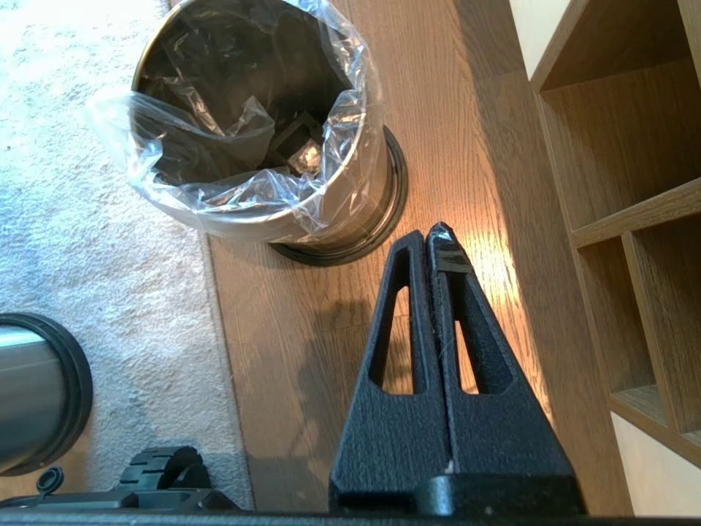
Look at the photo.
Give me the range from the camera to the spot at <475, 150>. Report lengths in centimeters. 63.4 cm
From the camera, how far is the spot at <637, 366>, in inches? 18.6 in
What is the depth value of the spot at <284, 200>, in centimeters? 35.3 cm
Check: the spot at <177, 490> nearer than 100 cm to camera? yes
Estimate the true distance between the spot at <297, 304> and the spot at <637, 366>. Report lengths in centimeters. 42.7 cm
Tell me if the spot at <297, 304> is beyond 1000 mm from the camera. no
